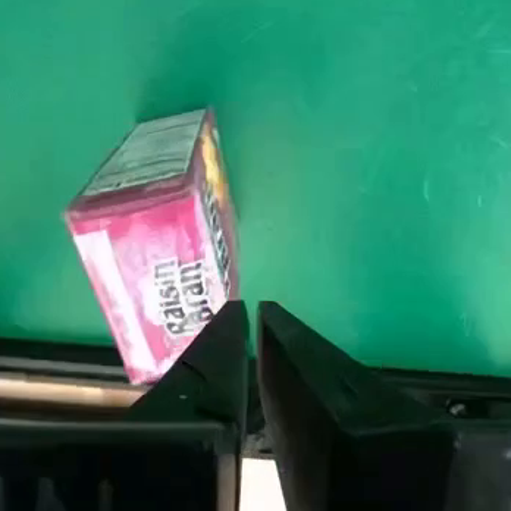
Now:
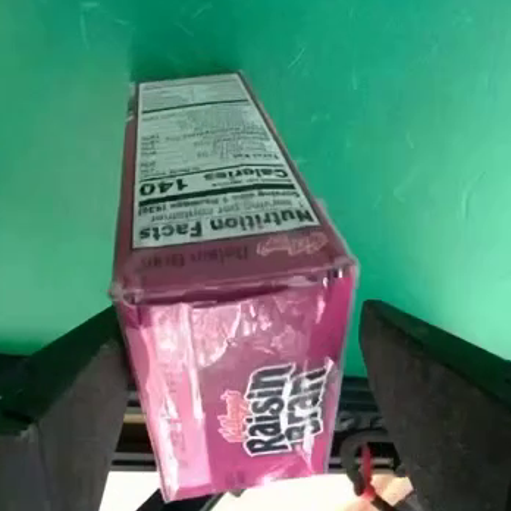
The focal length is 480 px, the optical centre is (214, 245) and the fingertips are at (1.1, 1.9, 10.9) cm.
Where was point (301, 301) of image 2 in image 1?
[167, 213]
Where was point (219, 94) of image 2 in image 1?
[182, 122]
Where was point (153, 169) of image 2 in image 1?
[115, 163]
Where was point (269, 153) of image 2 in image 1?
[183, 146]
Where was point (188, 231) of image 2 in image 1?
[113, 185]
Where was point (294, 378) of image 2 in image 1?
[179, 269]
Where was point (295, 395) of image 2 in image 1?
[184, 284]
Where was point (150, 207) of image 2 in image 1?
[102, 178]
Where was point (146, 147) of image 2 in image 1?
[119, 154]
